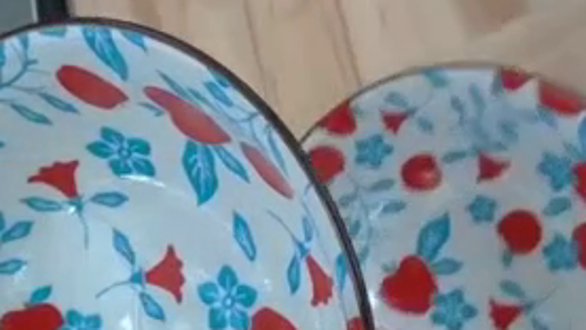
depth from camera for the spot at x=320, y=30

0.49 m

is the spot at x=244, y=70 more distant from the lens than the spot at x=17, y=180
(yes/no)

yes

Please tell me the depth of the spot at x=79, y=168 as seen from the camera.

0.15 m

